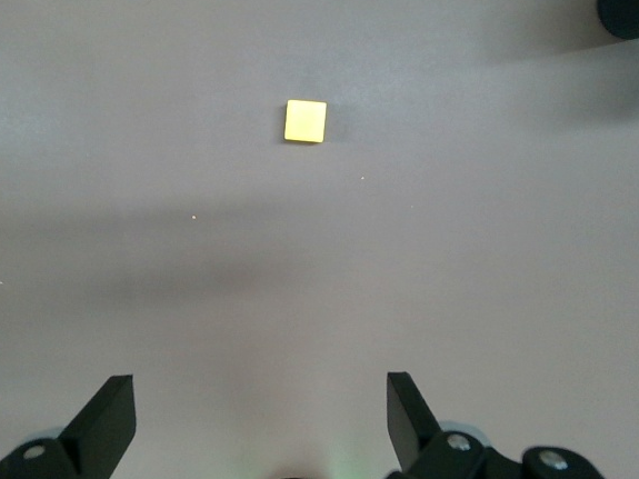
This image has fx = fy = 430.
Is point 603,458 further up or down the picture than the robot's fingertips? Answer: Point 603,458 is further down in the picture.
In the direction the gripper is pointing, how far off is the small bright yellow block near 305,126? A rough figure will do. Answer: 40 centimeters.
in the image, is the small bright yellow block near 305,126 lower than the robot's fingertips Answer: No.
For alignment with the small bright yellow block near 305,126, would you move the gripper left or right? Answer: The answer is right.
